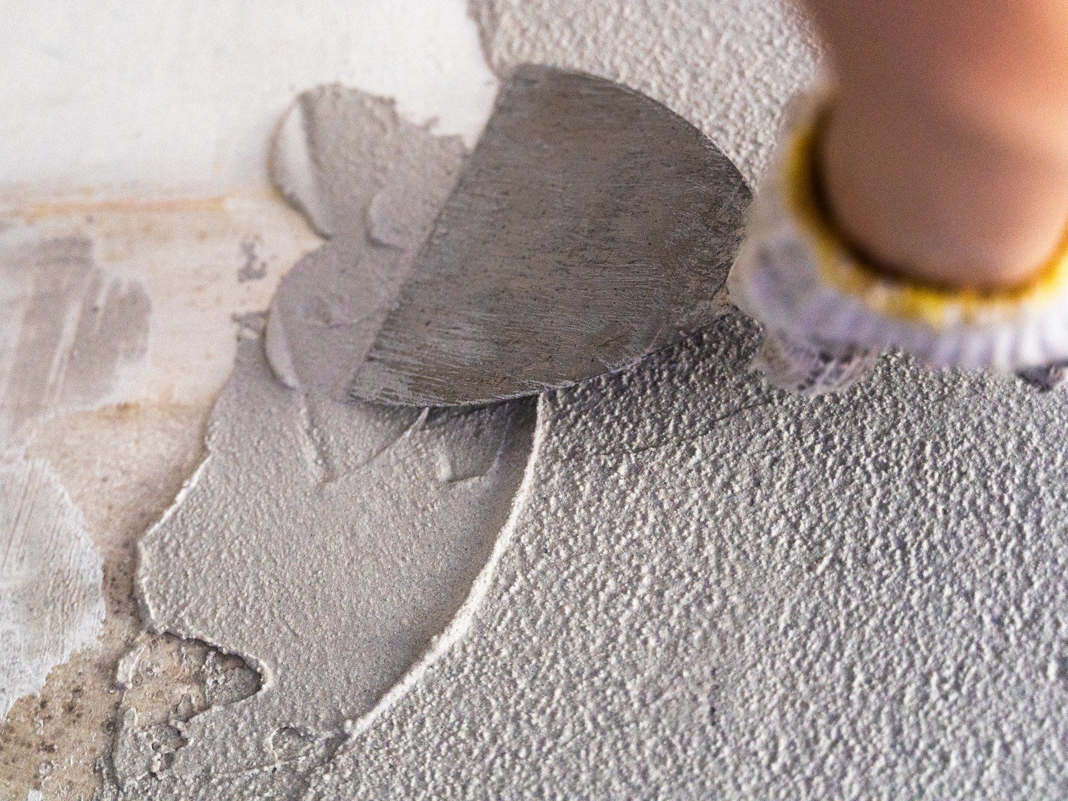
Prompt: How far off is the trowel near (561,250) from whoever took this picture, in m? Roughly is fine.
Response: Around 0.38 metres.

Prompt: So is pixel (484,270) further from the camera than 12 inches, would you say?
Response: Yes

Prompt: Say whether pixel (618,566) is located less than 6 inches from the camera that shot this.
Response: No

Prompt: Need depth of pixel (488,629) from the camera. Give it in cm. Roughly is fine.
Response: It's roughly 36 centimetres from the lens.

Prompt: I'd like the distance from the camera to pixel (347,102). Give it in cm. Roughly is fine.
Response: I'd estimate 44 centimetres.

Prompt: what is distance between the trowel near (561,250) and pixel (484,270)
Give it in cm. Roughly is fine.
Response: roughly 2 centimetres

